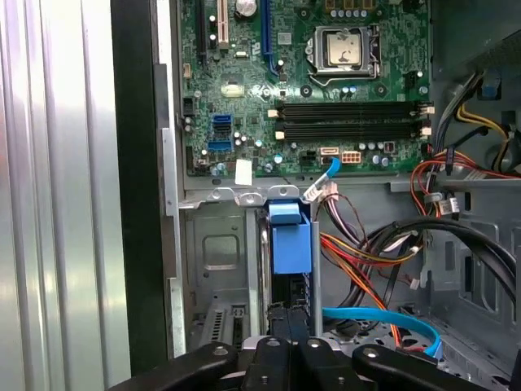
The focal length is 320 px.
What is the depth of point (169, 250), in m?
0.162
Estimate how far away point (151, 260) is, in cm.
15.8
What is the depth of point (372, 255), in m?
0.262
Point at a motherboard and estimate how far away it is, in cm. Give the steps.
Location: (297, 85)
Endpoints: (183, 88), (428, 88)
Size in pixels = 428 - 183 = 245 px
Actual size ≈ 24.1 cm
Depth = focal length · actual size / size in pixels = 320 · 24.1 / 245 = 31.5 cm
